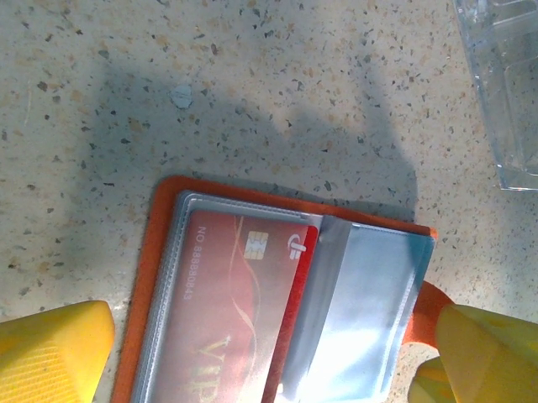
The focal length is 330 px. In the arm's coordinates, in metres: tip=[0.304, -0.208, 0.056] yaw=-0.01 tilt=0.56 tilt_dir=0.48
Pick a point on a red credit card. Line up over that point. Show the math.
Red credit card: at (244, 264)
Spot straight below the gripper: (230, 275)
Error right in the picture ≈ 0.006 m
Error up in the picture ≈ 0.003 m
Picture right, in the arm's axes = (cos(yaw), sin(yaw)) = (cos(-0.01), sin(-0.01)) = (1.000, -0.010)
Picture up, in the arm's axes = (-sin(yaw), cos(yaw)) = (0.010, 1.000)
Move = error right · picture right + error up · picture up = 0.006 · (1.000, -0.010) + 0.003 · (0.010, 1.000) = (0.006, 0.003) m
Target = tip + move = (0.304, -0.208) + (0.006, 0.003) = (0.310, -0.205) m
Distance to move = √(0.006² + 0.003²) = 0.007 m
Lined up before moving (within 0.02 m)? 0.007 < 0.02, so yes
